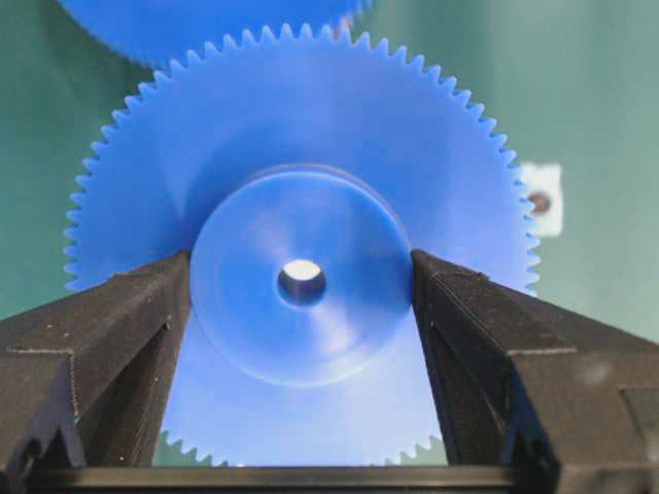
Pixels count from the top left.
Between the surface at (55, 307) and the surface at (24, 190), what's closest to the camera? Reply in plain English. The surface at (55, 307), by the look of it.
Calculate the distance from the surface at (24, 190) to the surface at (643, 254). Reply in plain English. Close to 0.265 m.
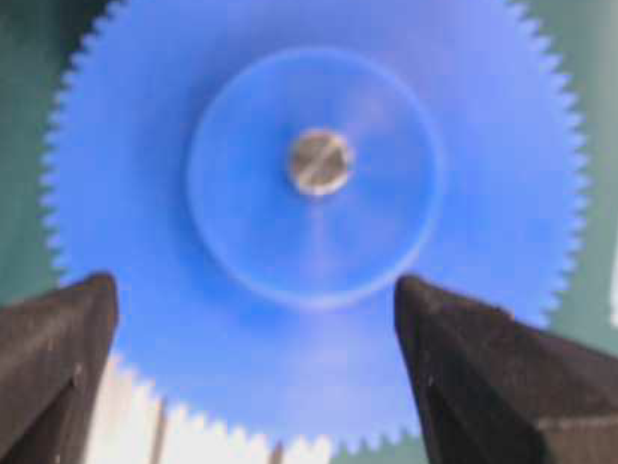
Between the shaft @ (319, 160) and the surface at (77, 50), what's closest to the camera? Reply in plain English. The shaft @ (319, 160), by the look of it.
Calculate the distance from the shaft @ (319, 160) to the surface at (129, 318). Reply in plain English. Close to 0.055 m.
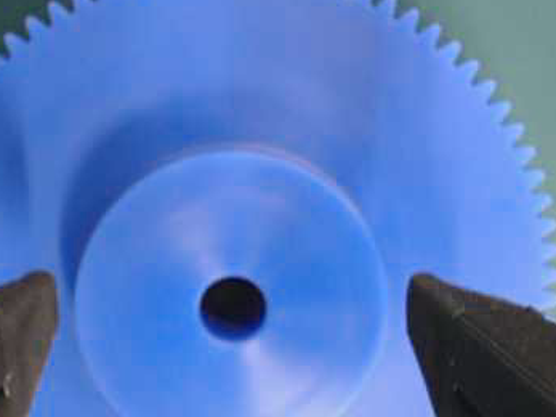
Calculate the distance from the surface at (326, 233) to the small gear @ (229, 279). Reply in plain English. Close to 0.019 m.
